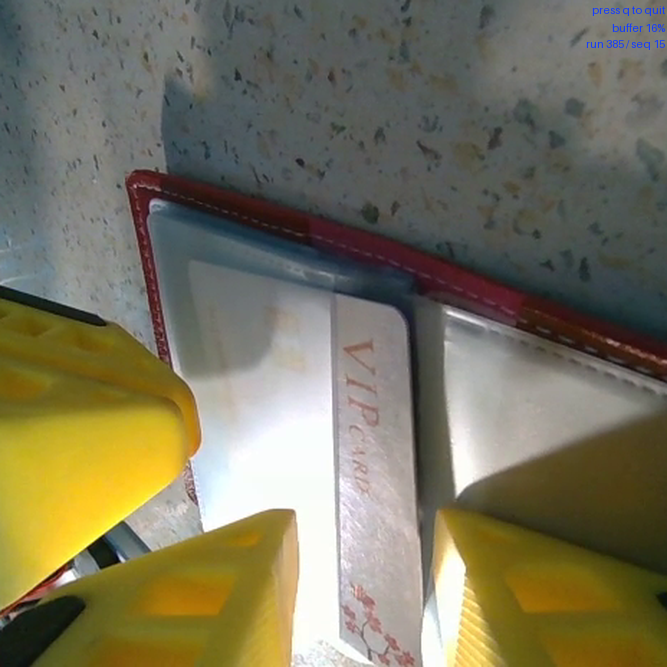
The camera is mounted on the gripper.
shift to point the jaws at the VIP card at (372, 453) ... right: 1 mm; up: 10 mm
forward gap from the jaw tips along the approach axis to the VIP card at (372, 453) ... 10 mm
